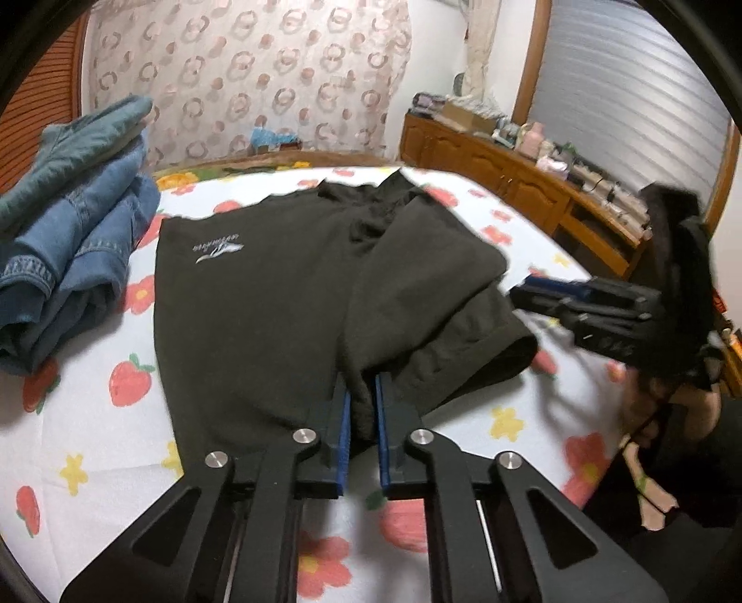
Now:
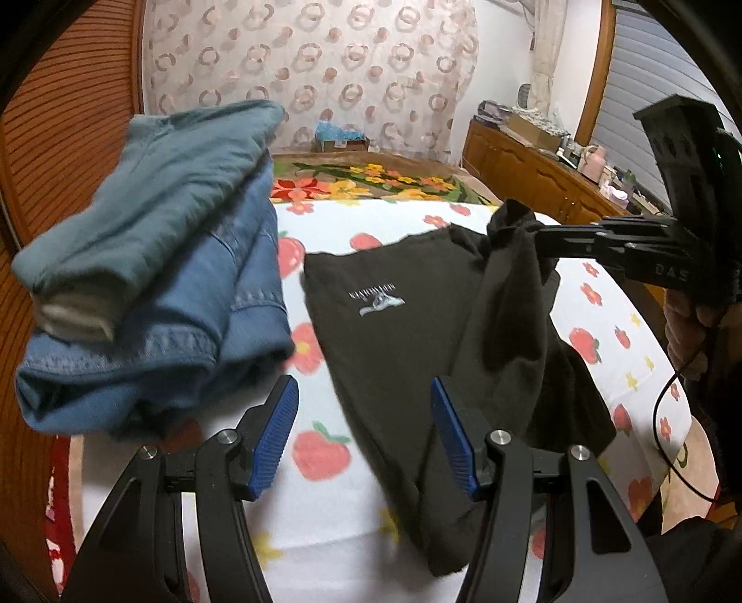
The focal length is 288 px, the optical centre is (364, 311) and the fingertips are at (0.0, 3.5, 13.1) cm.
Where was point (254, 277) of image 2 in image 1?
[100, 232]
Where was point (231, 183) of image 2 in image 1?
[82, 158]
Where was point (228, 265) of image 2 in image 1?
[71, 218]
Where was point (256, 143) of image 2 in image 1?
[115, 128]
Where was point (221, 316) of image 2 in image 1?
[59, 253]
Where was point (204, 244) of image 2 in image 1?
[57, 203]
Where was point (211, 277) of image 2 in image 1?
[55, 225]
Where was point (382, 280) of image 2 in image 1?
[229, 232]
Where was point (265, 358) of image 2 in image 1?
[94, 293]
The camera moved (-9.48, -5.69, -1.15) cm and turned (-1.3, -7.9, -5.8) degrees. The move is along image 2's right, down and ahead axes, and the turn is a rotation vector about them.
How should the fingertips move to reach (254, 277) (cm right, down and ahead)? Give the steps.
Match in image 1: (100, 232)
Lens distortion: too large to triangulate
Depth by eye ~ 16.6 cm
Right of the camera ~ -6.7 cm
Down from the camera ~ -2.1 cm
From the fingertips = (right, down, depth) - fingertips = (-6.7, -2.1, 16.6) - (0.0, 3.5, 13.1) = (-6.7, -5.6, 3.5) cm
Between the fingers? no
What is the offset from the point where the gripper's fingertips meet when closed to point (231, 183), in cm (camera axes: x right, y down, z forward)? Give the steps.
Match in image 1: (82, 158)
Lens distortion: too large to triangulate
Depth by eye ~ 13.2 cm
Right of the camera ~ -7.1 cm
Down from the camera ~ -6.9 cm
From the fingertips = (right, down, depth) - fingertips = (-7.1, -6.9, 13.2) - (0.0, 3.5, 13.1) = (-7.1, -10.4, 0.1) cm
Between the fingers? no
